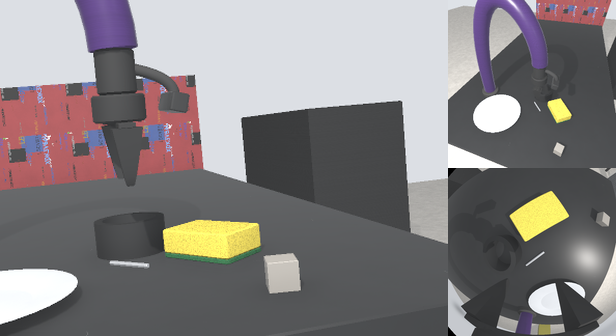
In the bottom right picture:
Could you check which is nearer to the camera, the plate @ (549,299) or the point at (559,266)?
the point at (559,266)
How far are the sponge @ (538,215) and the block @ (602,219) from each other?
16.8 centimeters
distance from camera to the block @ (602,219)?
11.2 centimeters
what's the real distance the plate @ (549,299) to the point at (570,231)
24.1 centimeters
Would the sponge @ (538,215) be farther from the viewpoint than the point at (570,231)? (yes/no)
no
how far away is the point at (593,281) from the camera in this shot
18.9 centimeters
